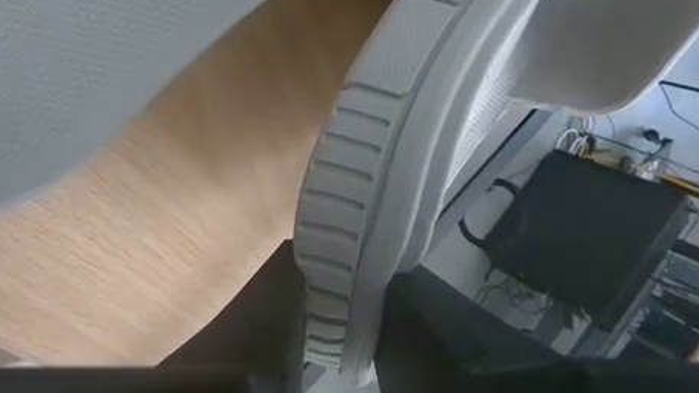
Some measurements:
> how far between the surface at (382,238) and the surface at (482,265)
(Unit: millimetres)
2589 millimetres.
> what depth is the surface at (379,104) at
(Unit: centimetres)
8.6 centimetres.
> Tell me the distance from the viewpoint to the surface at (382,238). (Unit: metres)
0.084 metres.
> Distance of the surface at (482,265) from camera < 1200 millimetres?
No.
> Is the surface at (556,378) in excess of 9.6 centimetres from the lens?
No.
